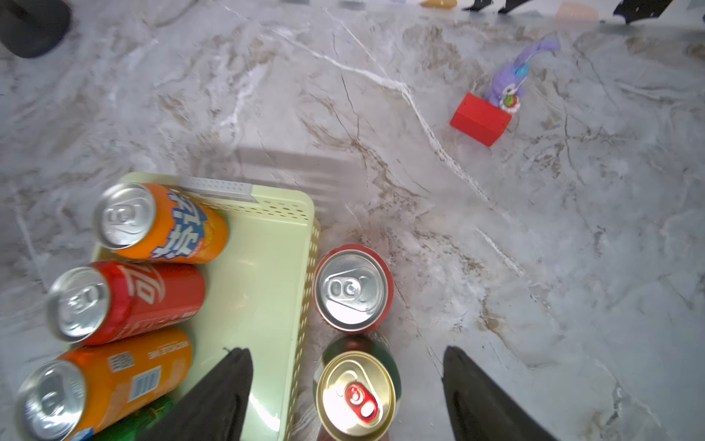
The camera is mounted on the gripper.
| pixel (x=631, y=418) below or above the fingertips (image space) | Below |
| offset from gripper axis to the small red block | Right: 6 inches, up: 2 inches |
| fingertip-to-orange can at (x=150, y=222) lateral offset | Left: 6 inches |
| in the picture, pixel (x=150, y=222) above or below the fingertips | Above |
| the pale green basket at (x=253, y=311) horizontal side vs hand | Left |
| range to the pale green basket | 12 inches |
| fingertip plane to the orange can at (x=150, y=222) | 5 inches |
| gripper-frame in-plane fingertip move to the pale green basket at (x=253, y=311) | Left: 4 inches, down: 5 inches |
